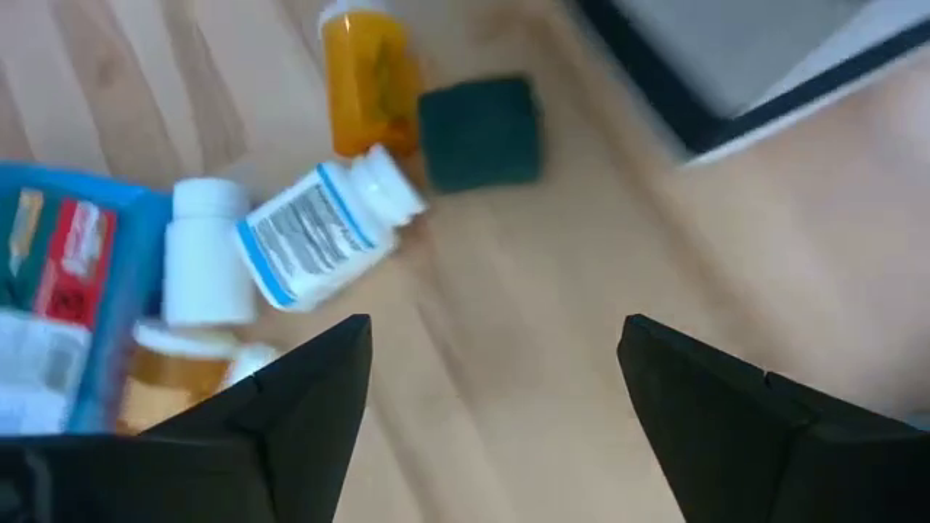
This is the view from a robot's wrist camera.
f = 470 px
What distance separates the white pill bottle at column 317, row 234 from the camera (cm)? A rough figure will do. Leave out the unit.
21

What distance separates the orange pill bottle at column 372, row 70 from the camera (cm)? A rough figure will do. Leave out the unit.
23

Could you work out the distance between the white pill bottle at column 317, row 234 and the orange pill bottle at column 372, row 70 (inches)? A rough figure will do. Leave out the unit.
3

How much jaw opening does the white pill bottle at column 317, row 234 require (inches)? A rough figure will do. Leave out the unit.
2

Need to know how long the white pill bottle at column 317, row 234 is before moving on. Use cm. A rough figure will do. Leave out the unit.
8

